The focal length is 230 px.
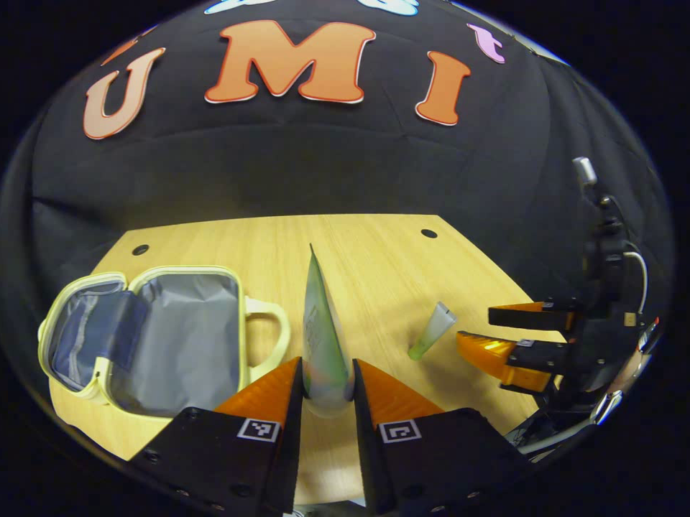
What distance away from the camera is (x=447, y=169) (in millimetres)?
671

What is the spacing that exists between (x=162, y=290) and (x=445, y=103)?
87.9 cm

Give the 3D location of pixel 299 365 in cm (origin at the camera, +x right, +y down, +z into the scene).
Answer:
(-2.7, 7.5, 12.7)

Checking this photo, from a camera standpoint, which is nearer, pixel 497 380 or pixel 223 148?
pixel 497 380

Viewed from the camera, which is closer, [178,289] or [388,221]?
[178,289]

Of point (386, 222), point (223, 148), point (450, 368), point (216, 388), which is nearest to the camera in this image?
point (216, 388)

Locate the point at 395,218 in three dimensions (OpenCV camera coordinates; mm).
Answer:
(173, -153, 757)

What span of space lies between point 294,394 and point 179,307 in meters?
0.370

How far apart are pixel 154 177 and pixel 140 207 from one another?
0.449 ft

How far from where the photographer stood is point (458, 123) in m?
0.532

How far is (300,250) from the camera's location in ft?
1.777

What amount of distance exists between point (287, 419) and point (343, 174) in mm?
639

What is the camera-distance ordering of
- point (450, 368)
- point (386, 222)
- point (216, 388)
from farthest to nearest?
point (386, 222) → point (450, 368) → point (216, 388)

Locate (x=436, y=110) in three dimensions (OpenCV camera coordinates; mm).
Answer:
(271, -477, 489)

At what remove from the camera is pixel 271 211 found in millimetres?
641

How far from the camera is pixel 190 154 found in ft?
1.406

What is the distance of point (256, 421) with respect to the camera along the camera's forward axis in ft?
0.195

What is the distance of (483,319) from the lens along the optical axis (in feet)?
1.335

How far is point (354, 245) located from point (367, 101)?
431mm

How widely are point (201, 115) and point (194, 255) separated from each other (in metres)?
0.404

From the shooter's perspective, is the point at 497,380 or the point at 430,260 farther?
the point at 430,260

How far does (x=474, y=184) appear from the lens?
745 millimetres

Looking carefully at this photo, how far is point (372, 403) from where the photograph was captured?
8.4 centimetres
